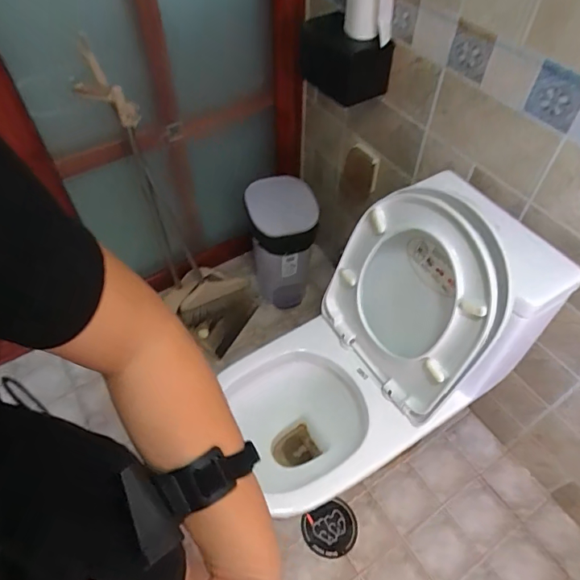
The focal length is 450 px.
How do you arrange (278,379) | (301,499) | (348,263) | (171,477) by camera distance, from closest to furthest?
(171,477)
(301,499)
(348,263)
(278,379)

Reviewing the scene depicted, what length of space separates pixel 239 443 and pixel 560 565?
1207 mm

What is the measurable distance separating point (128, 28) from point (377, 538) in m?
1.388

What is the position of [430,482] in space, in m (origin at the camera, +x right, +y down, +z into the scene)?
(0.393, 0.537, 1.256)

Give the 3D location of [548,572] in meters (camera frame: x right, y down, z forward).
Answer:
(0.657, 0.716, 1.140)

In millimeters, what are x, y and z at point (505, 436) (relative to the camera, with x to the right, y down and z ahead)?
(623, 422, 1298)

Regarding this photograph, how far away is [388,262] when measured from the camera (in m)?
0.933

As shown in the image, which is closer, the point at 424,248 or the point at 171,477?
the point at 171,477

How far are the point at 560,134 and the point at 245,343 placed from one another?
1.134m

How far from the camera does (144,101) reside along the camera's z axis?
3.726 ft

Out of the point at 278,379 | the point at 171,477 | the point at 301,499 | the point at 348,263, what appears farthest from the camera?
the point at 278,379

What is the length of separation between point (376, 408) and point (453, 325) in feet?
1.032

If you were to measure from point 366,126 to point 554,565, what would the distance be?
1.230 meters

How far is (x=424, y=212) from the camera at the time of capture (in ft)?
2.590

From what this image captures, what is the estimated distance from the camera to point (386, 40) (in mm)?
943

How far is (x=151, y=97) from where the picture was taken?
113.5cm

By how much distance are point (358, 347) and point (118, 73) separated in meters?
0.850

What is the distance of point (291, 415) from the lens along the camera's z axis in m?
1.191

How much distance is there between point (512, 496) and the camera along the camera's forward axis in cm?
124.4

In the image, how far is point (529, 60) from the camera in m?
0.763

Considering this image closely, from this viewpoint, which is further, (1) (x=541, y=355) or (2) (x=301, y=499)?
(1) (x=541, y=355)

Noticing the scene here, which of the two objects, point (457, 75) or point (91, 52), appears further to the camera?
point (91, 52)

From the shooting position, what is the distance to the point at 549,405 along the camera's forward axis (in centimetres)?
108.6
